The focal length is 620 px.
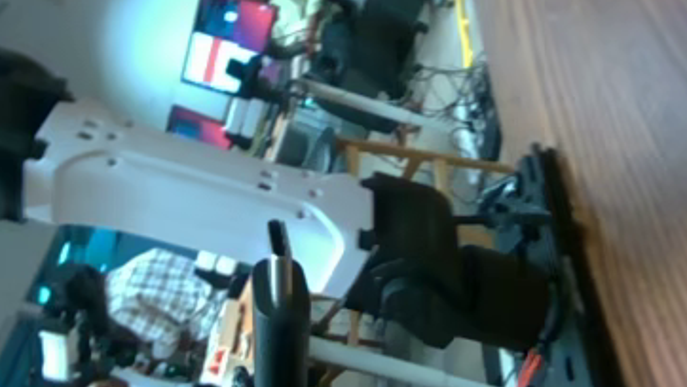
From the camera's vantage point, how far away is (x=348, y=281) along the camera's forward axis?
1.197ft

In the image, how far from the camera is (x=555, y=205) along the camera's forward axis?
454 millimetres

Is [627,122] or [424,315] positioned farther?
[627,122]

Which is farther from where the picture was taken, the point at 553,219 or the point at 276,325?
the point at 553,219

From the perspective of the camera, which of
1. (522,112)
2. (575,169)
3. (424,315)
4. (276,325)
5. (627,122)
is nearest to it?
(276,325)

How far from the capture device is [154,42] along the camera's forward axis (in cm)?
443.0

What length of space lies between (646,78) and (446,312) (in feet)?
0.677

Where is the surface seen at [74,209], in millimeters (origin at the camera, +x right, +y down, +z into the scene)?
(-151, 9, 335)

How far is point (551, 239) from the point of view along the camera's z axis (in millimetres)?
433

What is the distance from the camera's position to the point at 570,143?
48.2 centimetres

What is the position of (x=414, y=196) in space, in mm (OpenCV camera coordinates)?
(43, 2, 387)

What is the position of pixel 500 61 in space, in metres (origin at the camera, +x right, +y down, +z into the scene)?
(0.159, -0.135, 0.643)

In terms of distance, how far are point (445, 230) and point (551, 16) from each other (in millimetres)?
291

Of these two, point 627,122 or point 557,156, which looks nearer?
point 627,122

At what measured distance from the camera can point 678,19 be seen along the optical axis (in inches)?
16.04

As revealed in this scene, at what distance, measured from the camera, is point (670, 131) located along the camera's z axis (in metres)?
0.384

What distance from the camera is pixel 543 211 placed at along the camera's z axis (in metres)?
0.452

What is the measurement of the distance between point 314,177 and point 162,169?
0.091 meters

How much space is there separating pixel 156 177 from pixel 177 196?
0.052 ft

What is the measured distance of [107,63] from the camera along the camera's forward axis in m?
4.545

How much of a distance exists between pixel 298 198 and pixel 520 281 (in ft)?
0.512

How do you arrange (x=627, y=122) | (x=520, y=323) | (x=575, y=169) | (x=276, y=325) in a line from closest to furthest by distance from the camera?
(x=276, y=325)
(x=520, y=323)
(x=627, y=122)
(x=575, y=169)
